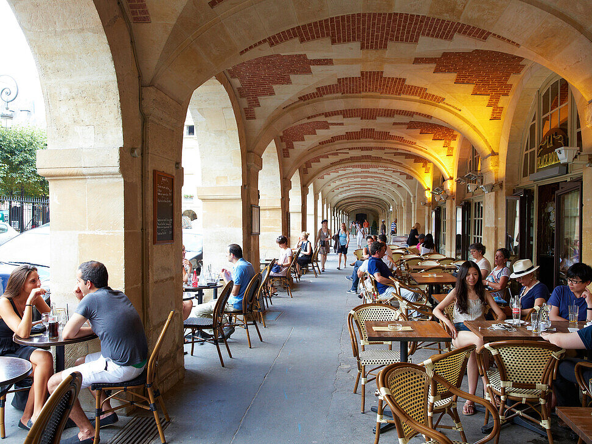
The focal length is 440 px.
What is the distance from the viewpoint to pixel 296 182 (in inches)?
601

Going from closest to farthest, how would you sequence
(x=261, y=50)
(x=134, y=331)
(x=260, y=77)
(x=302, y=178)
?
1. (x=134, y=331)
2. (x=261, y=50)
3. (x=260, y=77)
4. (x=302, y=178)

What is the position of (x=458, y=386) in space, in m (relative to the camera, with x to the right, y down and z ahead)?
(1.02, 1.03, 2.73)

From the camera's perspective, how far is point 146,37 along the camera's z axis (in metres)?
3.58

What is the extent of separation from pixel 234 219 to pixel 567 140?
16.4ft

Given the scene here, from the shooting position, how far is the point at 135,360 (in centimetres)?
295

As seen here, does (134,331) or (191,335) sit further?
(191,335)

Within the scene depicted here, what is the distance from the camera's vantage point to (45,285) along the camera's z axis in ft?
19.5

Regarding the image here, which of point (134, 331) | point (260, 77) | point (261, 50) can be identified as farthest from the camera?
point (260, 77)

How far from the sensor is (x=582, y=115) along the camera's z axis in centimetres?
511

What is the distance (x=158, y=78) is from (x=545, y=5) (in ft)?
11.4

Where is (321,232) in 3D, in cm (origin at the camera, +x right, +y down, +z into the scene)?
(85, 33, 1446)

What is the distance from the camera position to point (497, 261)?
554cm

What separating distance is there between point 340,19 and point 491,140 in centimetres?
447

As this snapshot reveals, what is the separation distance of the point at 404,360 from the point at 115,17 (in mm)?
3358

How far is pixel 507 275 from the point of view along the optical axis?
17.4ft

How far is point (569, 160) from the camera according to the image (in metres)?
4.82

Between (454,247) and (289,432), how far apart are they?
33.5ft

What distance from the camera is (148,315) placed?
367cm

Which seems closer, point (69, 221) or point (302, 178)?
point (69, 221)

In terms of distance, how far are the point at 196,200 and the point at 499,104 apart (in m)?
20.9

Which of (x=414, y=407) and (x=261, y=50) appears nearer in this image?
(x=414, y=407)

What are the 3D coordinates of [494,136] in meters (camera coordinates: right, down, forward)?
(3.72, -1.60, 8.12)
